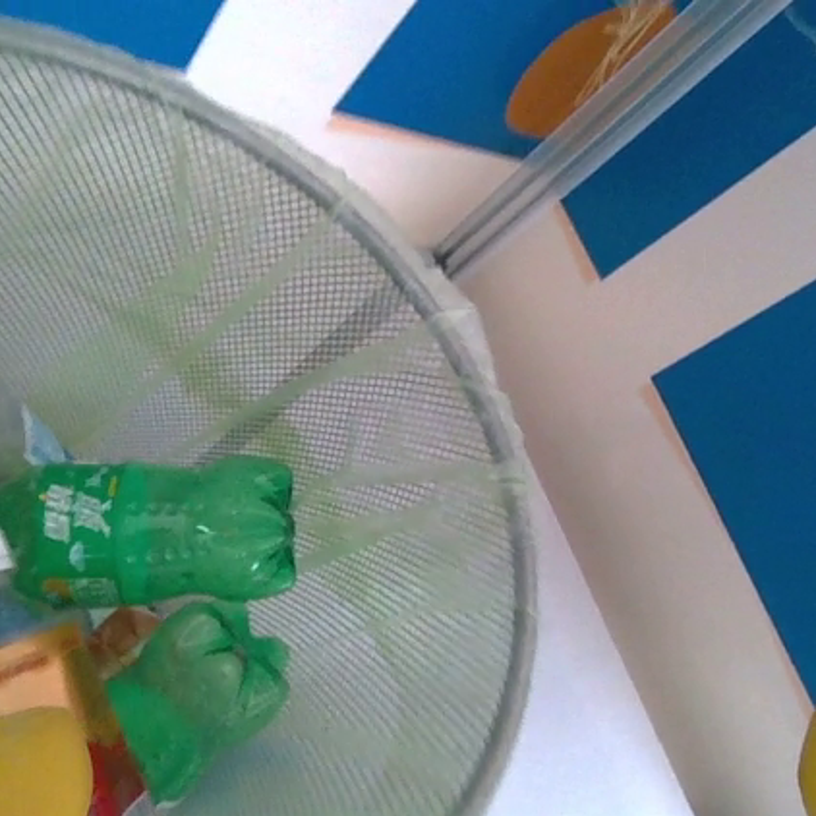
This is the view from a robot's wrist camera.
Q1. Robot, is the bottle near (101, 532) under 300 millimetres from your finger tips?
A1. Yes.

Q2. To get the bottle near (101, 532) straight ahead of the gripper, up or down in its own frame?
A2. Down.

